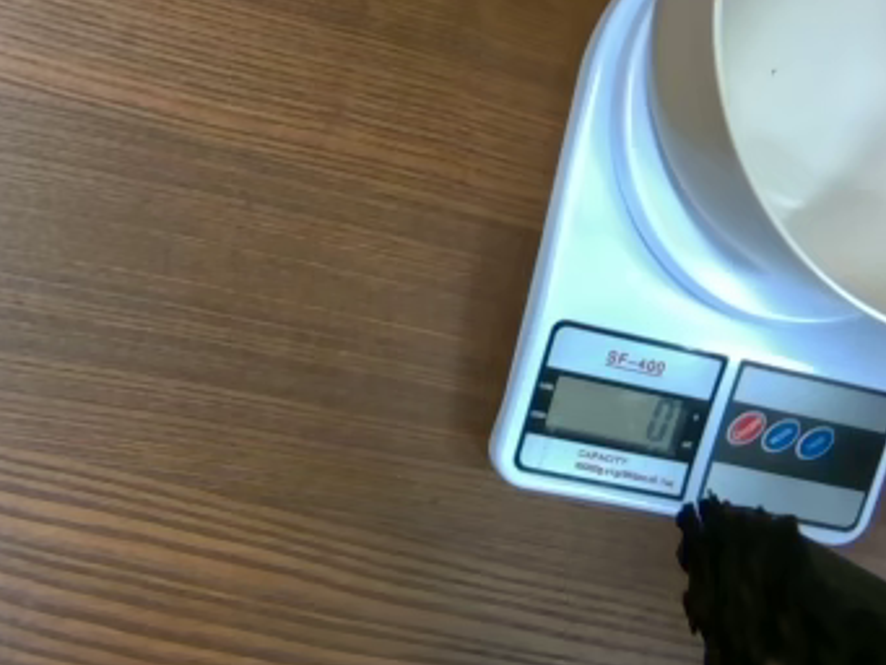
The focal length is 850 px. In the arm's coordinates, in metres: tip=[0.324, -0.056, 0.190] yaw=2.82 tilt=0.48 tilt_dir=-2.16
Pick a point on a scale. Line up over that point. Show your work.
Scale: pixel (710, 383)
Where the gripper would land: (237, 339)
Error right in the image: about 0.167 m
Error up in the image: about -0.014 m
Image right, in the arm's axes = (cos(yaw), sin(yaw)) = (cos(2.82), sin(2.82)) = (-0.949, 0.316)
Image up, in the arm's axes = (-sin(yaw), cos(yaw)) = (-0.316, -0.949)
Move = error right * image right + error up * image up = 0.167 * (-0.949, 0.316) + (-0.014) * (-0.316, -0.949) = (-0.154, 0.066) m
Target = tip + move = (0.324, -0.056) + (-0.154, 0.066) = (0.170, 0.010) m
Length of the move = sqrt((-0.154)^2 + 0.066^2) = 0.168 m
Lined up before moving (within 0.02 m)? 0.168 >= 0.02, so no
